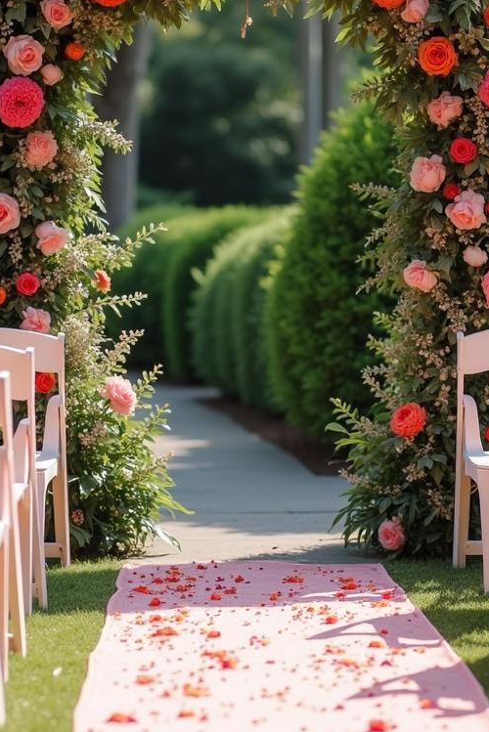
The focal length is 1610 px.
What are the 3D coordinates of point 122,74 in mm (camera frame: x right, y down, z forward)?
(-1545, -3699, 20412)

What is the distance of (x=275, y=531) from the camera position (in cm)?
894

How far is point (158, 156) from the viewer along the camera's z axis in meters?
33.9

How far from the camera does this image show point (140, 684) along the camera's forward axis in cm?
535

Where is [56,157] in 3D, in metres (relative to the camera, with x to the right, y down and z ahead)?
(-0.95, -1.06, 8.16)

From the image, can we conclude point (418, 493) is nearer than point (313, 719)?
No

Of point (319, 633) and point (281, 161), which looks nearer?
point (319, 633)

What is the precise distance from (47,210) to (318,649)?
3.18 meters

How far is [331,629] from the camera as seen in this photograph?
616 cm

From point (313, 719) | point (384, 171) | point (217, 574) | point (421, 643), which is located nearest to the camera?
point (313, 719)

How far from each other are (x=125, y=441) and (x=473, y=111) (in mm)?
2421

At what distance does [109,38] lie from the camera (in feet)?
27.0

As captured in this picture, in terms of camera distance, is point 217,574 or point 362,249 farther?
point 362,249

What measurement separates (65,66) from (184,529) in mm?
2655

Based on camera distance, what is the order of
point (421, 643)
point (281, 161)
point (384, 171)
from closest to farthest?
point (421, 643) < point (384, 171) < point (281, 161)

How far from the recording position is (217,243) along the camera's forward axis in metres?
18.8

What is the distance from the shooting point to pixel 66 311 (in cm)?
825

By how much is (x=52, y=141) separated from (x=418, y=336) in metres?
2.05

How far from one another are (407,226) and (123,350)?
5.16ft

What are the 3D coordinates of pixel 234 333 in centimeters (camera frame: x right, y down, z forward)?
(-10, -31, 1570)

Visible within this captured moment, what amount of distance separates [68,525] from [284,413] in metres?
7.14

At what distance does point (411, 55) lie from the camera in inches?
311

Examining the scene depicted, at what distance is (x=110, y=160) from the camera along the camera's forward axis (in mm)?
21175
